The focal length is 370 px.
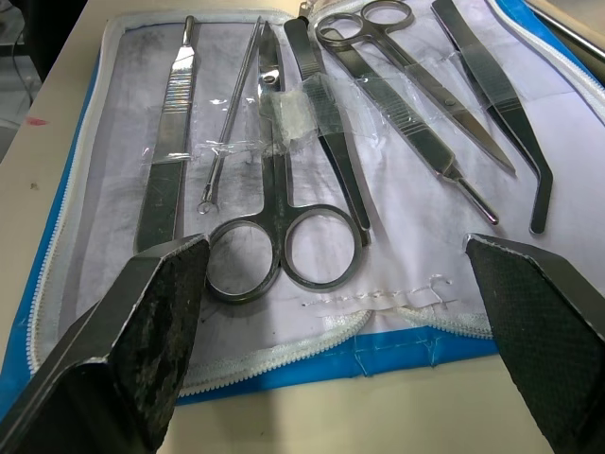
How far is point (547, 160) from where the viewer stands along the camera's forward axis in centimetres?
11.0

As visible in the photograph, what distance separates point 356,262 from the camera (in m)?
0.094

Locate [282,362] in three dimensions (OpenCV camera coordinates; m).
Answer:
(-0.004, 0.030, 0.082)

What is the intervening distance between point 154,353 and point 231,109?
89 mm

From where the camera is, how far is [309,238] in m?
0.100

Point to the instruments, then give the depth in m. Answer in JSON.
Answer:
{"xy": [274, 175], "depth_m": 0.111}

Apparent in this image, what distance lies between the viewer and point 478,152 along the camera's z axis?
0.374 ft

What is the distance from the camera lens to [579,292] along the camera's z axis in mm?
64

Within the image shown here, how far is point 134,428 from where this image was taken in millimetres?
58

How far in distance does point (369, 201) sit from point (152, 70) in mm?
101

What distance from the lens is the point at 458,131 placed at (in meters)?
0.120

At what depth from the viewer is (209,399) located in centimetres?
8.1

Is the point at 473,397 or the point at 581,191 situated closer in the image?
the point at 473,397

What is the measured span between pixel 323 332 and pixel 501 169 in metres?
0.072

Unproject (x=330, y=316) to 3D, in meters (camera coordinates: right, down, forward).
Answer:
(0.007, 0.022, 0.088)

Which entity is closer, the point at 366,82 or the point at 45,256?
the point at 45,256
